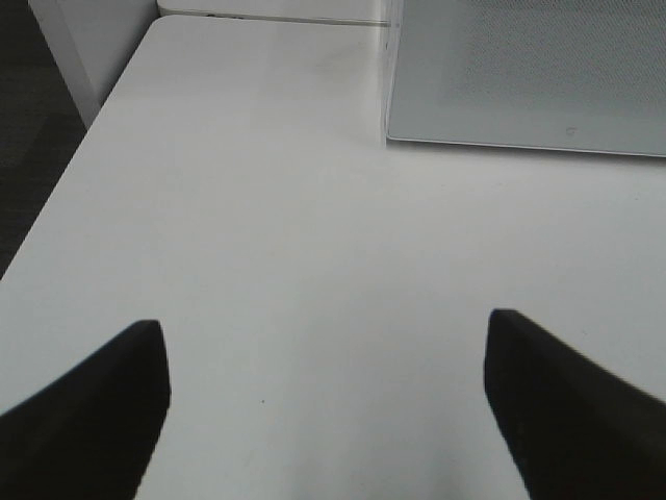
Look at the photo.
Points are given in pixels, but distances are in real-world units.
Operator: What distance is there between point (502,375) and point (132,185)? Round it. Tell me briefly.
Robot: Straight line: 19 in.
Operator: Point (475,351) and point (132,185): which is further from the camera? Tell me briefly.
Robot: Point (132,185), by depth.
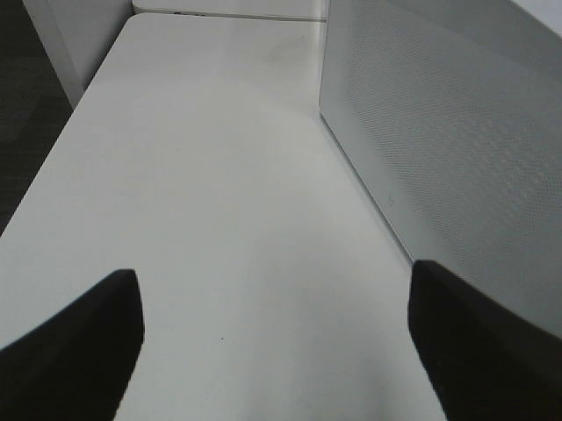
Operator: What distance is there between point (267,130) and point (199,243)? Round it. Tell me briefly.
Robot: Straight line: 7 in.
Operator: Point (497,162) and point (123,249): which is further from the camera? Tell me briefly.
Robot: Point (123,249), by depth.
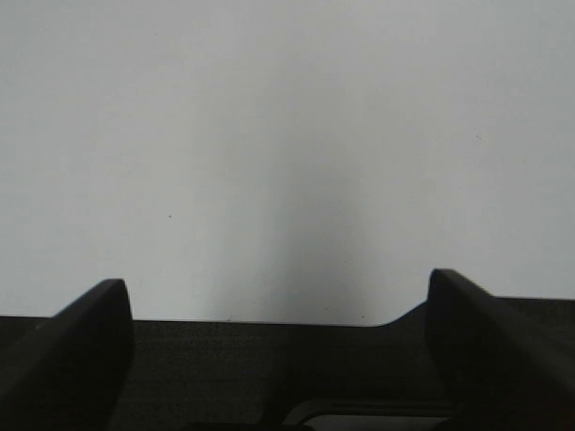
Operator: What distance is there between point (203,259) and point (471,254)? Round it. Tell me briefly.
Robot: Straight line: 8 in.
